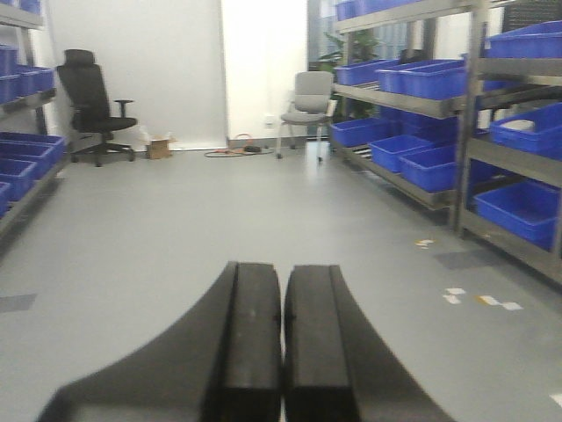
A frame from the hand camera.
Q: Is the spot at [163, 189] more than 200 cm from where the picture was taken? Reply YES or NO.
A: YES.
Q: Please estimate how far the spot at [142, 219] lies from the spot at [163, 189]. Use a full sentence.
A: The segment joining the spot at [142, 219] and the spot at [163, 189] has a length of 62 cm.
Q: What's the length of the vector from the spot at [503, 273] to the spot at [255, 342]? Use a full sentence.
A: The Euclidean distance from the spot at [503, 273] to the spot at [255, 342] measures 228 cm.
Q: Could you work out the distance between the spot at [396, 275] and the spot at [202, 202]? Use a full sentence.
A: The vector from the spot at [396, 275] to the spot at [202, 202] has a length of 154 cm.
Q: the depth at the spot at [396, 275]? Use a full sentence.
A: From the lens, the spot at [396, 275] is about 204 cm away.
